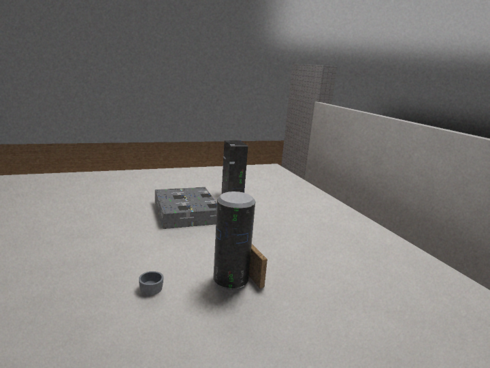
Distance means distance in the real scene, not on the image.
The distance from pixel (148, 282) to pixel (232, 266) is 12.4 cm.
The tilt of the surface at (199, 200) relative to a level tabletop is 0 degrees.
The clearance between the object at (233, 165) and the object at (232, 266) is 27.7 cm.
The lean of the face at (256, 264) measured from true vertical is 0 degrees.
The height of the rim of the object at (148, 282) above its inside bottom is 1.3 cm.
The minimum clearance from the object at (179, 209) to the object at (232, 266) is 16.4 cm.
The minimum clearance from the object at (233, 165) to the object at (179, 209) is 4.4 cm.
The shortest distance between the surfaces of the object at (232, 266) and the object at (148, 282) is 7.2 cm.
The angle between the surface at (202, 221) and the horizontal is 90 degrees.
